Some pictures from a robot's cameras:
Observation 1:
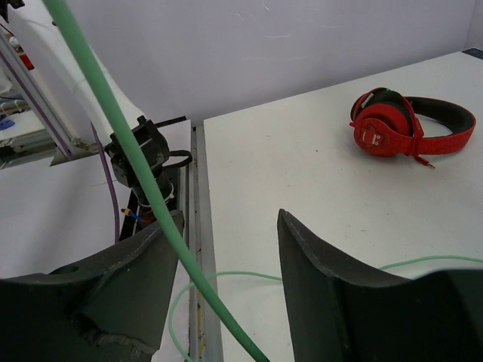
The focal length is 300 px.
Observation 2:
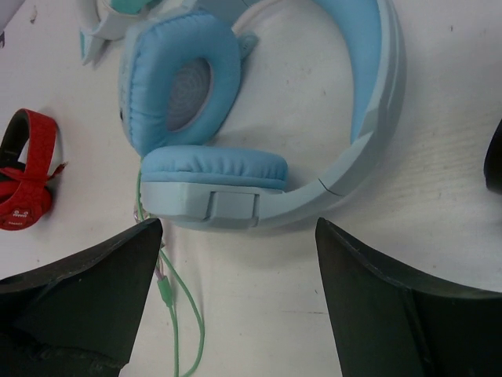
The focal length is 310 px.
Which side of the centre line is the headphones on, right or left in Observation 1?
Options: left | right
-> right
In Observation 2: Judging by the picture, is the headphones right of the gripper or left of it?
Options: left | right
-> left
